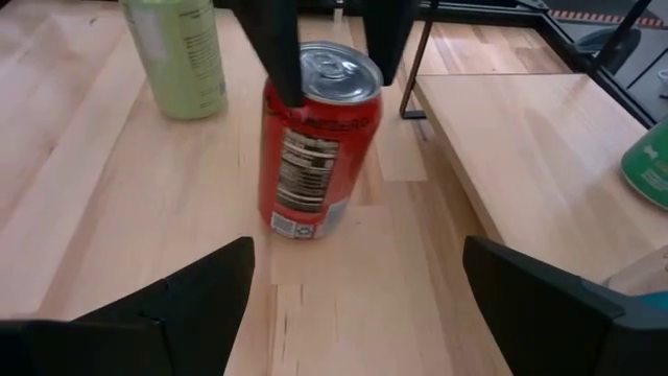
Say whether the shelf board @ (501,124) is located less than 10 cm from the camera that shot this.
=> No.
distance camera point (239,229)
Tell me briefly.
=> The camera depth at point (239,229) is 25.0 cm.
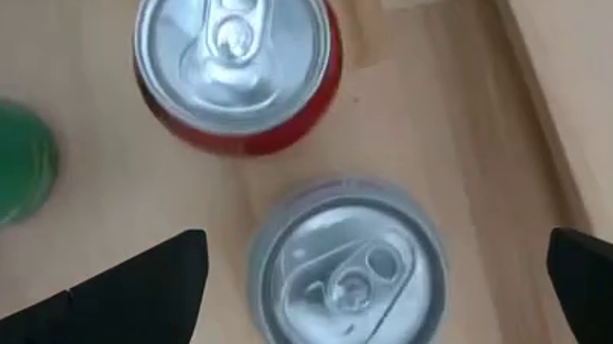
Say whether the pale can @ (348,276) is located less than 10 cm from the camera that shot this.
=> No.
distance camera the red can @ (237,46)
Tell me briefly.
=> The camera depth at the red can @ (237,46) is 13.1 cm.
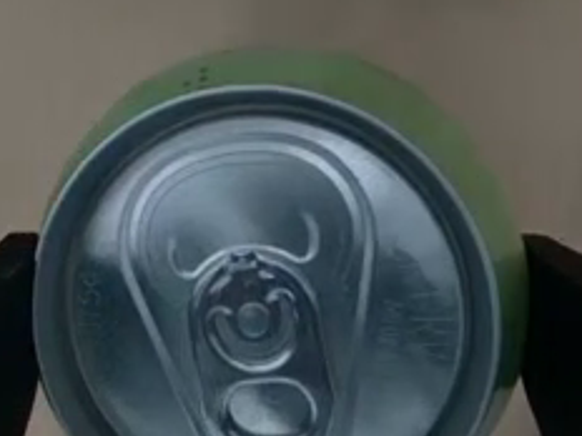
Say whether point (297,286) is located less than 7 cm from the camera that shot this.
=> No.
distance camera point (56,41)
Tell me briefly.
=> The camera depth at point (56,41) is 22.9 cm.
